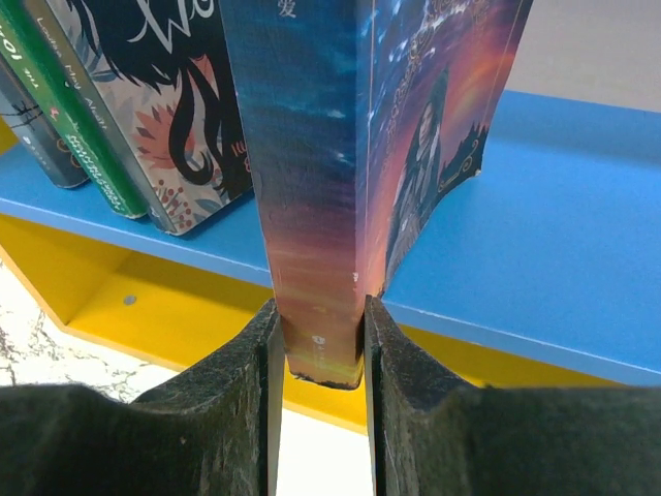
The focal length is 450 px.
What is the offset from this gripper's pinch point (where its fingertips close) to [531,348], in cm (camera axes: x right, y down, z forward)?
(8.0, 2.0, 2.1)

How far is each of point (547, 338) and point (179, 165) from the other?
0.548 feet

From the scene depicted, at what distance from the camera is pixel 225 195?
0.216 meters

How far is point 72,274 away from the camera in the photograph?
333 millimetres

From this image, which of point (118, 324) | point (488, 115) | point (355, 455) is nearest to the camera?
point (488, 115)

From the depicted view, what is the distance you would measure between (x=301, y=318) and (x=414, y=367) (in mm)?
46

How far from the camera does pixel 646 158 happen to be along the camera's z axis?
0.801 ft

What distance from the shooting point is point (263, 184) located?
0.311 ft

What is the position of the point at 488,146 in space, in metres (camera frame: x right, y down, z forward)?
(0.091, -0.059, 0.257)

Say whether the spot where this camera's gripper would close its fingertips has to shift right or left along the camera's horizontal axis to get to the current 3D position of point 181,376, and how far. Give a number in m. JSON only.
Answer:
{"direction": "left", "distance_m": 0.026}

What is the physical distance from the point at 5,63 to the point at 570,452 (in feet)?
0.819

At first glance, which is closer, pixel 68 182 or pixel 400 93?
pixel 400 93

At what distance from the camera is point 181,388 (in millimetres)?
77

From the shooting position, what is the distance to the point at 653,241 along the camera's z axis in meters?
0.201

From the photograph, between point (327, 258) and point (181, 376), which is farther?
point (327, 258)

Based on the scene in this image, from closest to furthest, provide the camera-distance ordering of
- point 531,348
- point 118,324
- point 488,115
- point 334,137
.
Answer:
1. point 334,137
2. point 531,348
3. point 488,115
4. point 118,324

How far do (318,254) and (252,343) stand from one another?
0.083ft

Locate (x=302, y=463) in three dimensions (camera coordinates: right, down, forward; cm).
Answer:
(-1.7, 13.3, 27.5)

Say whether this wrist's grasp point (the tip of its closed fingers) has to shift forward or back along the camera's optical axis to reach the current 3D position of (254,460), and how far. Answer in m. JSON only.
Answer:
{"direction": "back", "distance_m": 0.066}

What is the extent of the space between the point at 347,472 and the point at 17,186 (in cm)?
24.7

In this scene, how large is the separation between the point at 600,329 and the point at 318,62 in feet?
0.513

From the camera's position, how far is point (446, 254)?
0.199 meters

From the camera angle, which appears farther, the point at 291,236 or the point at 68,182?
the point at 68,182

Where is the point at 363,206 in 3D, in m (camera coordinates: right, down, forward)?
(0.007, -0.009, 0.095)

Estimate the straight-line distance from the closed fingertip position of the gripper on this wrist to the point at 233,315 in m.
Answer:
0.205

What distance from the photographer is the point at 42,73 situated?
17.4cm

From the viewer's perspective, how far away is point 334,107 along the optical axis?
0.256ft
